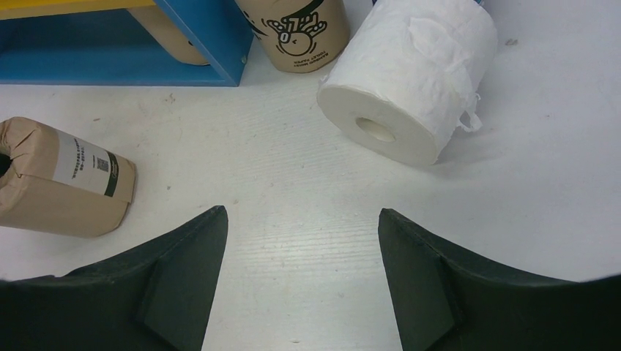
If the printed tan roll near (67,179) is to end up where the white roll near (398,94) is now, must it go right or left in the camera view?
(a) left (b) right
b
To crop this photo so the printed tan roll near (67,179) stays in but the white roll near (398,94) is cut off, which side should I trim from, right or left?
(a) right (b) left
a
